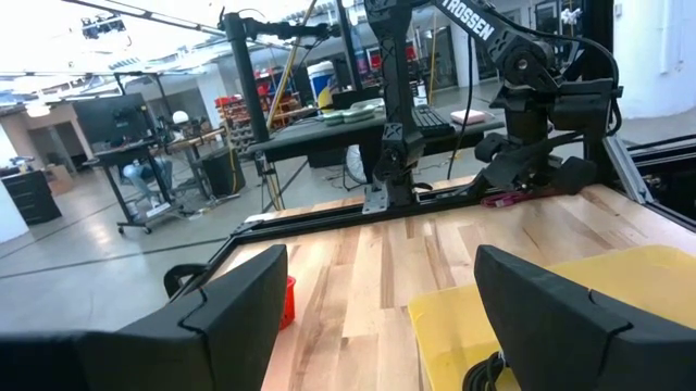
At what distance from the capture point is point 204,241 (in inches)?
120.79

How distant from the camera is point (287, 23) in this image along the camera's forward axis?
1125mm

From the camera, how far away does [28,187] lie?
14.607ft

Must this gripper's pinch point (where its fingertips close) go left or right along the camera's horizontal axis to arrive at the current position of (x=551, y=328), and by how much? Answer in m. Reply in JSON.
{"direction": "right", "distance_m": 0.031}

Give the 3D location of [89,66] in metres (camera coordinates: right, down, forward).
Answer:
(-3.224, -1.629, 4.294)

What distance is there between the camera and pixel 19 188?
14.410 ft

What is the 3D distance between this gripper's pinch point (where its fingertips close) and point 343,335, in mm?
337

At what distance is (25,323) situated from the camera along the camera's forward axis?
2.401 metres

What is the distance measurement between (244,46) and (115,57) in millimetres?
4394

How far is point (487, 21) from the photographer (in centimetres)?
50.1

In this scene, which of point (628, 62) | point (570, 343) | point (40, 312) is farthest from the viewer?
point (628, 62)

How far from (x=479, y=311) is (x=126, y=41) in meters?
5.173

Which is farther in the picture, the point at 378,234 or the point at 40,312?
the point at 40,312

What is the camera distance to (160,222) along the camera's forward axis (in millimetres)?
3937

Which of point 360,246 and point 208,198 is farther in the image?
point 208,198

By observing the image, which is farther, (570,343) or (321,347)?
(321,347)

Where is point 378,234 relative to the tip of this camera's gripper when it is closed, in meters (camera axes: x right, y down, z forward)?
(0.041, 0.046, 0.543)

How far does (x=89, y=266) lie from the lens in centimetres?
314.0

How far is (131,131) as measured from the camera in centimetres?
348.3

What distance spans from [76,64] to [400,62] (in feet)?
17.160

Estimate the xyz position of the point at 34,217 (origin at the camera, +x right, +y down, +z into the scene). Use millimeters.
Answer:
(-4089, 246, 4494)

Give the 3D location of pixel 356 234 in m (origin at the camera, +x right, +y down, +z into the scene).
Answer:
(0.010, 0.068, 0.675)

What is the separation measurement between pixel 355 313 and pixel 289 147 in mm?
631

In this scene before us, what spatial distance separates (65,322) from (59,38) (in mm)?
3613

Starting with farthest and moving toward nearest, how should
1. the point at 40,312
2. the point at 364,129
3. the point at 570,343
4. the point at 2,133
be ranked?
the point at 2,133 → the point at 40,312 → the point at 364,129 → the point at 570,343

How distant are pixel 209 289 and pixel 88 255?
423.1 cm

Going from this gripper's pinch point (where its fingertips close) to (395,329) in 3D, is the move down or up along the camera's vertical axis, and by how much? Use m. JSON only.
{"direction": "down", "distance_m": 0.132}
